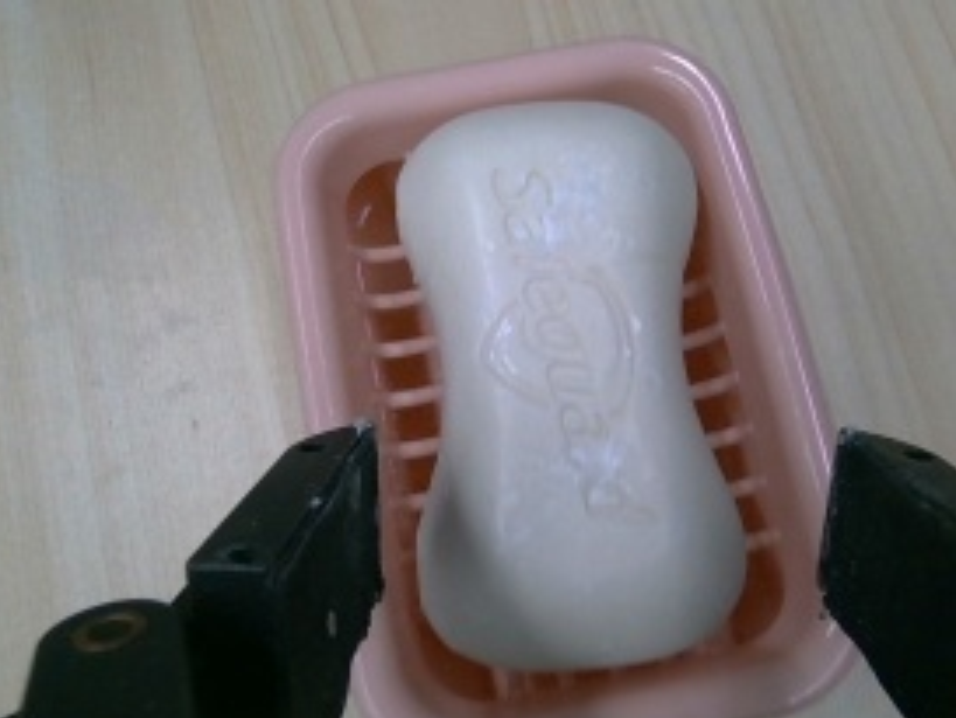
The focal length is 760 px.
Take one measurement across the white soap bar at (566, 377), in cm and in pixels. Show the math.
True span ≈ 9.0 cm
Endpoints: (544, 102), (591, 668)
Span in the image = √((591 − 544)² + (668 − 102)²) = 568 px
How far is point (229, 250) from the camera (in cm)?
16.7
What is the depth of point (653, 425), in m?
0.112
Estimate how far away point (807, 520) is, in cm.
12.7
